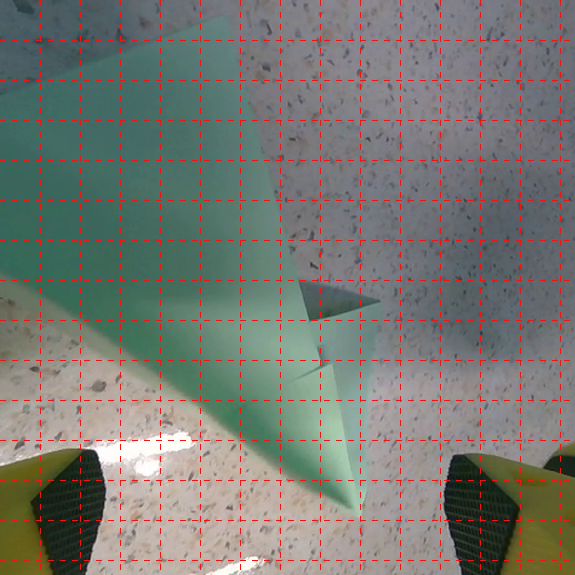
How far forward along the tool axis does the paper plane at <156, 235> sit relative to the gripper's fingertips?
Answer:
4.7cm.
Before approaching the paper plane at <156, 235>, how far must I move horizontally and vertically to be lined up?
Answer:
3.0cm to the left, 3.1cm up.
